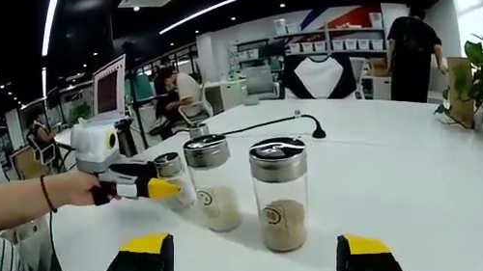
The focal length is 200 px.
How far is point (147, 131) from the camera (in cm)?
212.6
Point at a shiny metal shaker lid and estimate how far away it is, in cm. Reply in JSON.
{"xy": [277, 158], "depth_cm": 16.6}
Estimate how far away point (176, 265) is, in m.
0.201
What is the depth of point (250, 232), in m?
0.247
